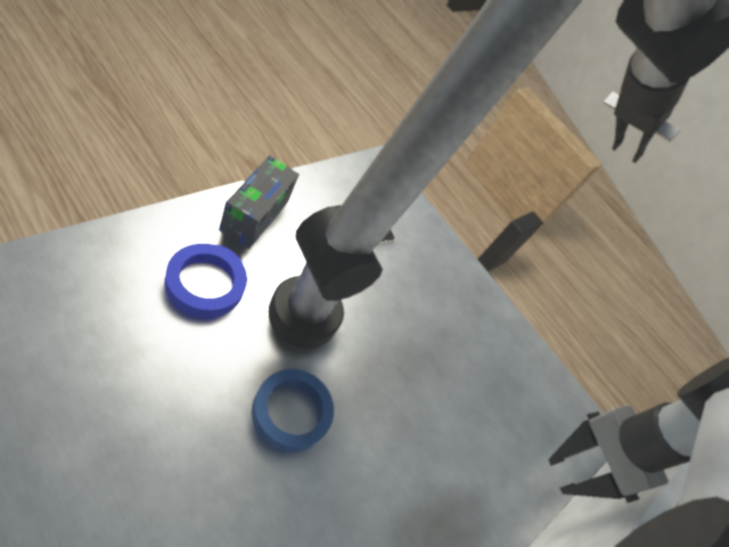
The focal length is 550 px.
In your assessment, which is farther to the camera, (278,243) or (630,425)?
(278,243)

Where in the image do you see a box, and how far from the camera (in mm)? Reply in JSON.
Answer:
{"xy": [257, 202], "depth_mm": 837}

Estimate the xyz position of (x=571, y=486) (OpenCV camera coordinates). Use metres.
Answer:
(0.263, 0.270, 0.699)

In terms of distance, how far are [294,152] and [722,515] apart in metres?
2.177

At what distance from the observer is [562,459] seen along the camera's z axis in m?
0.717

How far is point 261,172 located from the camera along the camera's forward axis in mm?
874

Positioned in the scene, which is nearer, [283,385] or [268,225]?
[283,385]

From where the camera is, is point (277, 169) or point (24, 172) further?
point (24, 172)

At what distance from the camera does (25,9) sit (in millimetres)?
2166

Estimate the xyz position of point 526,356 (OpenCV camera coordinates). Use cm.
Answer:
(28.4, 14.4, 96.0)

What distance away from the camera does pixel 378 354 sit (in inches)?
33.41

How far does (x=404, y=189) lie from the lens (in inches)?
23.25

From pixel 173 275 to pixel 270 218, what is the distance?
0.612 feet

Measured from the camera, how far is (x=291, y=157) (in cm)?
224.4

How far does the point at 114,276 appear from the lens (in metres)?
0.762

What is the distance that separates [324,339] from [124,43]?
202.5 centimetres

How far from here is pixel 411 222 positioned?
3.423 feet

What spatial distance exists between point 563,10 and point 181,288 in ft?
1.876
